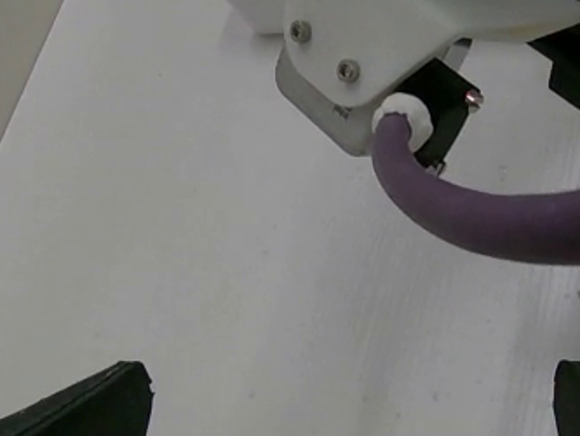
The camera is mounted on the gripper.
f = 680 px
The estimated depth of the spot at pixel (x=94, y=58) from the camera is 570 millimeters.
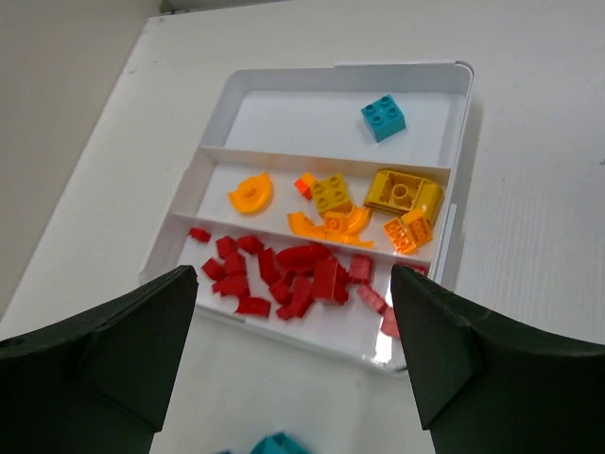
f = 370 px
The estimated depth of the spot at pixel (x=270, y=285) from the camera is 336 millimeters.
